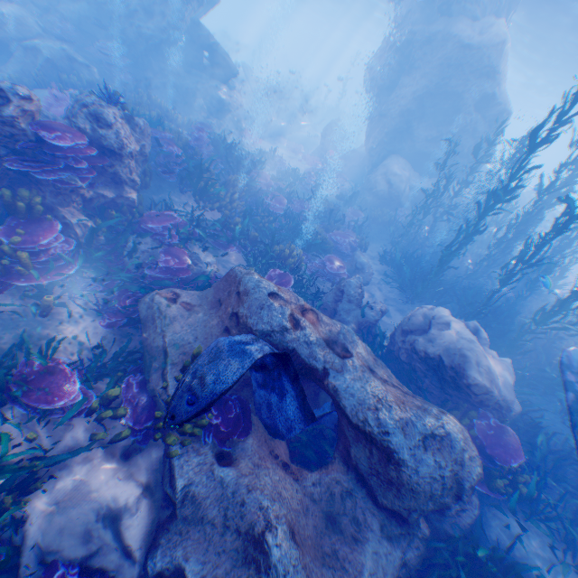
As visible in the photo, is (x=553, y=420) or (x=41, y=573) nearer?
(x=41, y=573)

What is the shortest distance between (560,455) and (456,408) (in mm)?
2977

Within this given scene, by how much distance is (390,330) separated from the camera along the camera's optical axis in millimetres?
10414

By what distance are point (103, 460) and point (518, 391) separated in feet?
34.2

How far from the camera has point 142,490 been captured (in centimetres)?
428

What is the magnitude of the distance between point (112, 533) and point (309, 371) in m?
3.55

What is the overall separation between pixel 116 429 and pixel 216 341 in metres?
2.83

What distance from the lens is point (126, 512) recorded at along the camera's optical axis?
4047 mm

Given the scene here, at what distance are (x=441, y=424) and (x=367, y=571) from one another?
2371 millimetres

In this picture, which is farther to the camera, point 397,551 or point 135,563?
point 397,551

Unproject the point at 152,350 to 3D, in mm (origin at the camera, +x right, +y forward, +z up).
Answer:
(-2713, 5730, -1227)

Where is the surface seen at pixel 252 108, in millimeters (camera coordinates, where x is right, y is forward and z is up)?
(-3585, 28328, 17661)

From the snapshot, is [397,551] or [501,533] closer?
[397,551]

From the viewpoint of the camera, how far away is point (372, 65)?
19.1m

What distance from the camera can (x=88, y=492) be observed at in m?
4.06

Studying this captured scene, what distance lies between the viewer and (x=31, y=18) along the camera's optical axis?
13.0 m

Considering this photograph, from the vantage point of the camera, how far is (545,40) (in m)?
20.9

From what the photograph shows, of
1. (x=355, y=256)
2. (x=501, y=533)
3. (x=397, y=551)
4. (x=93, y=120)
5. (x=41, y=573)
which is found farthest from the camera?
(x=355, y=256)

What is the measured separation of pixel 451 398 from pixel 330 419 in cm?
330

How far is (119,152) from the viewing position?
6812 mm

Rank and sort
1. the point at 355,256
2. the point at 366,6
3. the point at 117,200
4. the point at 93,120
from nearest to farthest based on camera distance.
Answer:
the point at 93,120
the point at 117,200
the point at 355,256
the point at 366,6

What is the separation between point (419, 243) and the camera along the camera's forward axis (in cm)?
1473

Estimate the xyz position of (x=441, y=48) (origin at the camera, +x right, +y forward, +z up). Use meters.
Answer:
(8.02, 15.23, 12.69)
